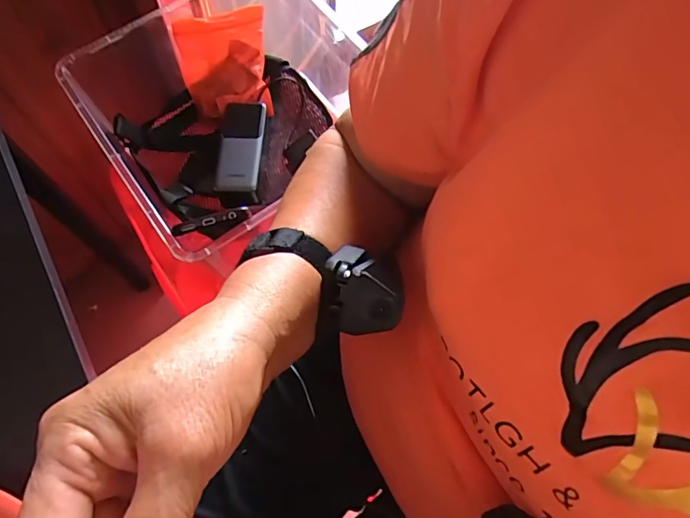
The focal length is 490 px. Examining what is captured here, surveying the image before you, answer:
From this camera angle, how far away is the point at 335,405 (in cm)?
48.2

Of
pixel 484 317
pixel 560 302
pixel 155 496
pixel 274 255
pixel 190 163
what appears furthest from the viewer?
pixel 190 163

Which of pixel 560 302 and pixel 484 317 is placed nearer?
pixel 560 302

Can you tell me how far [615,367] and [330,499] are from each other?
35.1cm

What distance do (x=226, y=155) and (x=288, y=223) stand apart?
1.111 ft

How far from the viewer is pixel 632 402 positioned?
174 millimetres

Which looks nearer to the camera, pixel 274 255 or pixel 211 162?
pixel 274 255

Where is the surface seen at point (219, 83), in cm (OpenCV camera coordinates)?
(-16.2, -22.6, 62.1)

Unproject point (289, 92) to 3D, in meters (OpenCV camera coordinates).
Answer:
(-0.077, -0.227, 0.667)

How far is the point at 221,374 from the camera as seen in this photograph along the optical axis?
18.8 cm

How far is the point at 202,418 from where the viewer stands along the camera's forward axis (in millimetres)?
175

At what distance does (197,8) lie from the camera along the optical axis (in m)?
0.580

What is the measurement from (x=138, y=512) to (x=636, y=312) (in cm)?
18.3

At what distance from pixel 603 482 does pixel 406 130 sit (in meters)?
0.172

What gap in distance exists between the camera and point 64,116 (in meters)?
0.705

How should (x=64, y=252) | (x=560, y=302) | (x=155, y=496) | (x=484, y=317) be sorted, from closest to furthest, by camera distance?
(x=155, y=496)
(x=560, y=302)
(x=484, y=317)
(x=64, y=252)

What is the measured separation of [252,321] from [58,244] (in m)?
0.966

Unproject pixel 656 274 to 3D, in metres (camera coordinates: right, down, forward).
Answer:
(0.104, 0.005, 0.172)

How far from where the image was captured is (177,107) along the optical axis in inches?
25.95

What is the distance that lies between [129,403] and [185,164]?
20.32 inches

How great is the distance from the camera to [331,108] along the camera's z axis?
0.657m

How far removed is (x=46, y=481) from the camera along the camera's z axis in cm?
16.0

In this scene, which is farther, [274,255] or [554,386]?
[274,255]
